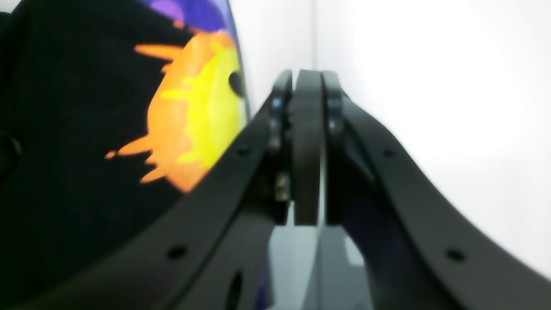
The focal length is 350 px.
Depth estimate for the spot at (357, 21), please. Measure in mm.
186 mm
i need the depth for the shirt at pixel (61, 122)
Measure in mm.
207 mm
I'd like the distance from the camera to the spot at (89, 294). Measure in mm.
54 mm
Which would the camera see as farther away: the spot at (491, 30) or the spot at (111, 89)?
the spot at (111, 89)
